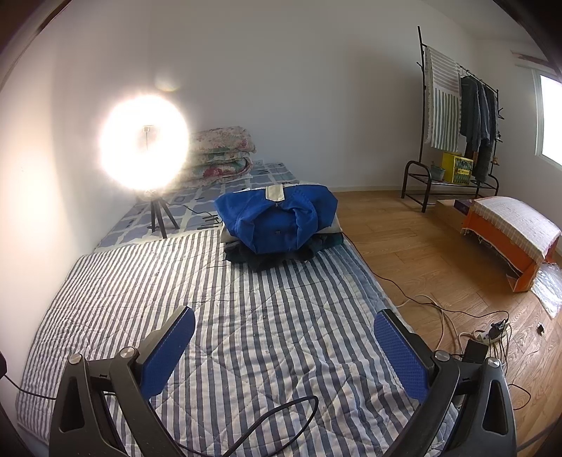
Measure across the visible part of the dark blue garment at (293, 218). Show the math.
Real size: about 27.5 cm
Edge pixels: (225, 225), (334, 214)
Apparent size = sqrt((334 - 225)^2 + (225 - 214)^2) = 110 px
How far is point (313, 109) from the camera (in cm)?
152.2
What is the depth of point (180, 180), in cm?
112.8
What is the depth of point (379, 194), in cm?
188.4
